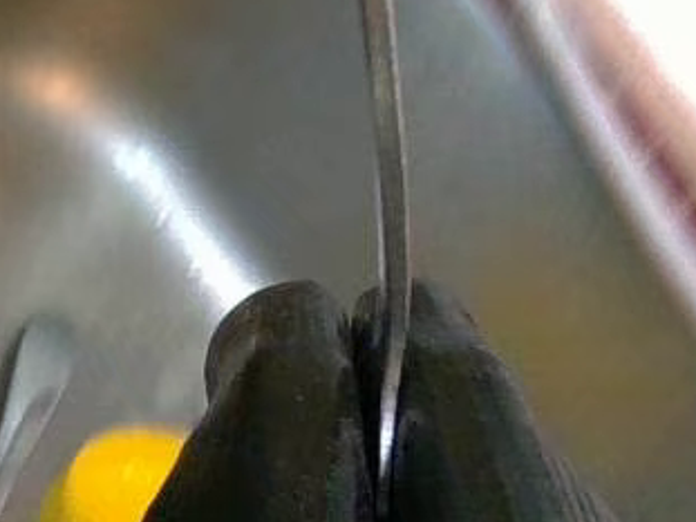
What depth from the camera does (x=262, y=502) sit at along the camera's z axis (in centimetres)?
6.0

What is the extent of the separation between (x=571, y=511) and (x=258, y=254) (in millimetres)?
252

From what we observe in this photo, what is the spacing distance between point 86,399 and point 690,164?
20.9 centimetres

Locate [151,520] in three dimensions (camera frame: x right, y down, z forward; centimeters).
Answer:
(-1.5, 1.9, 6.4)

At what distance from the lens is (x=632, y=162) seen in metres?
0.256

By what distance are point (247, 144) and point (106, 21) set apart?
0.061m

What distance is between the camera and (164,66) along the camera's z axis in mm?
296

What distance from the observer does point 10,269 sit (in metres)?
0.272

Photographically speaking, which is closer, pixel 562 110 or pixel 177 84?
pixel 562 110

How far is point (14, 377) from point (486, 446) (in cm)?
21.9

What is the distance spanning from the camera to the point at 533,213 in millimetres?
270

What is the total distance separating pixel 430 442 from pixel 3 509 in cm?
20.0

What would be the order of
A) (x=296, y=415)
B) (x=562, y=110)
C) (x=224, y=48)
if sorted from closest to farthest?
(x=296, y=415)
(x=562, y=110)
(x=224, y=48)

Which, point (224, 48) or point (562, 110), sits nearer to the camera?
point (562, 110)

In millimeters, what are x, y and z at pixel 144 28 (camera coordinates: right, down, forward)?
(-67, -77, 289)

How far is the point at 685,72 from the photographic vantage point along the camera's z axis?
330mm

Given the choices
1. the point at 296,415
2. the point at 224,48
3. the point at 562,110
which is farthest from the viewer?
the point at 224,48

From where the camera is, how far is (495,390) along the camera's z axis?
0.073m

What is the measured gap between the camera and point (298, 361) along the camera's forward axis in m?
0.073

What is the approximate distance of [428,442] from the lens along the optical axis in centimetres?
6.9

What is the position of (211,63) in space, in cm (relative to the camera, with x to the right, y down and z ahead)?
(-4.6, -6.5, 29.3)
